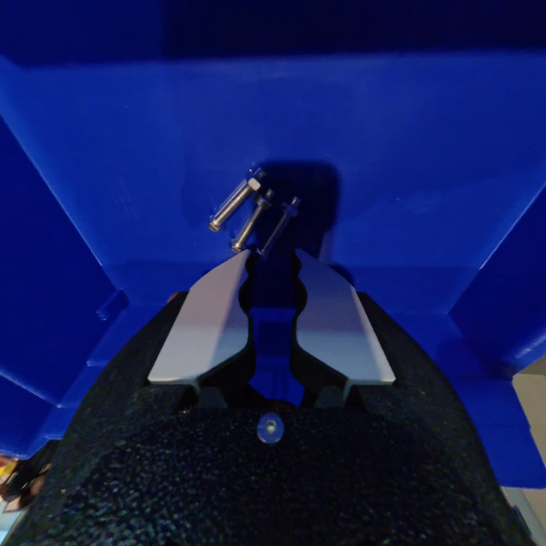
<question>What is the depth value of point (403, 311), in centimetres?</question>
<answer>Looks like 18.4 centimetres.</answer>
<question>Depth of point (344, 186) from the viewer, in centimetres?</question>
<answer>I'd estimate 12.1 centimetres.</answer>
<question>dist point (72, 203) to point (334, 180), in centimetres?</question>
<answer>Somewhere around 15.0 centimetres.</answer>
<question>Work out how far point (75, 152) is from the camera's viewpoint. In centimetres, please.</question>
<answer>It's about 11.5 centimetres away.</answer>
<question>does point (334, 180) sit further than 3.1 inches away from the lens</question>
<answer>Yes</answer>
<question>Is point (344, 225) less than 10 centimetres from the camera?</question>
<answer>No</answer>
